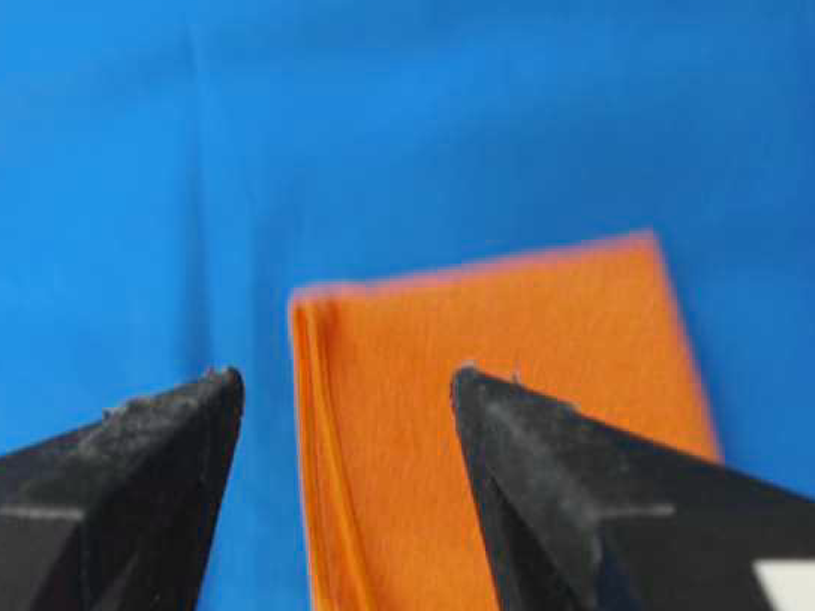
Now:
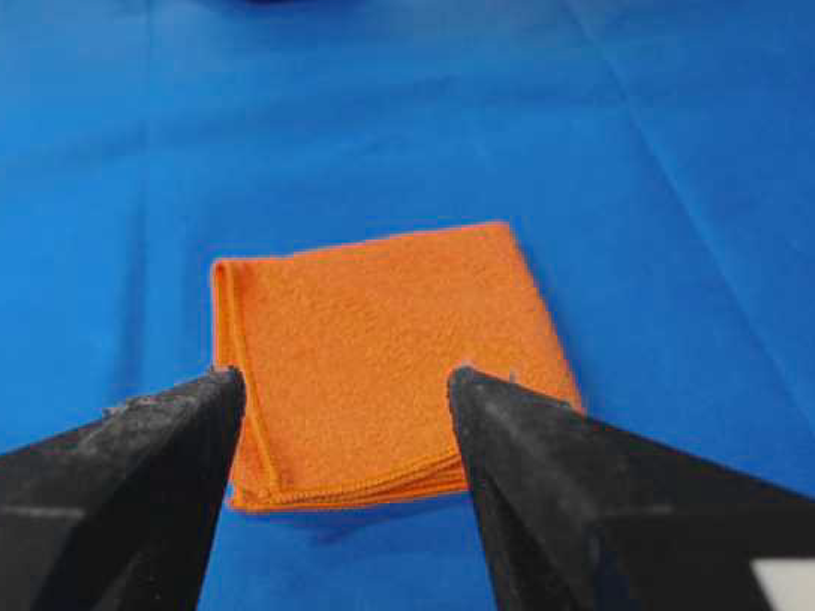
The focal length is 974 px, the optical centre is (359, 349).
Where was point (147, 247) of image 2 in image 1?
[209, 247]
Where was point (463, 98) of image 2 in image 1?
[590, 10]
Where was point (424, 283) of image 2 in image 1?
[550, 335]
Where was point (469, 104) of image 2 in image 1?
[598, 21]
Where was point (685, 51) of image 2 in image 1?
out of view
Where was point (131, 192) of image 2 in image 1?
[183, 157]
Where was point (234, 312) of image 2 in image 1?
[322, 377]
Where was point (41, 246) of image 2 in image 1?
[83, 239]
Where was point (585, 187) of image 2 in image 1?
[746, 168]
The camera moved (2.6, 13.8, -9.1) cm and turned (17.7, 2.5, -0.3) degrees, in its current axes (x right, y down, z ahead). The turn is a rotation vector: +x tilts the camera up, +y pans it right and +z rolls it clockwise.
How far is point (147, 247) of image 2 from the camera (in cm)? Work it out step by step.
Same point in image 1: (209, 247)
Lens distortion: small
With the camera's turn undone = (209, 247) rotated by (-17.7, -2.5, 0.3) degrees = (162, 551)
Parallax in y = 551 - 247 = 304 px
Pixels from centre = 551 - 349 = 202 px
Depth = (focal length × move down - pixels from centre × move ahead) / parallax = (974 × 13.8 - 202 × (-9.1)) / 304 = (13441.2 - (-1838.2)) / 304 = 15279.4 / 304 = 50.3 cm
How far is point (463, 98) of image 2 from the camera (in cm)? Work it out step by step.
Same point in image 1: (590, 10)
Lens distortion: small
With the camera's turn undone = (590, 10) rotated by (-17.7, -2.5, 0.3) degrees = (535, 326)
Parallax in y = 326 - 98 = 228 px
Pixels from centre = 326 - 349 = -23 px
Depth = (focal length × move down - pixels from centre × move ahead) / parallax = (974 × 13.8 - (-23) × (-9.1)) / 228 = (13441.2 - 209.3) / 228 = 13231.9 / 228 = 58.0 cm
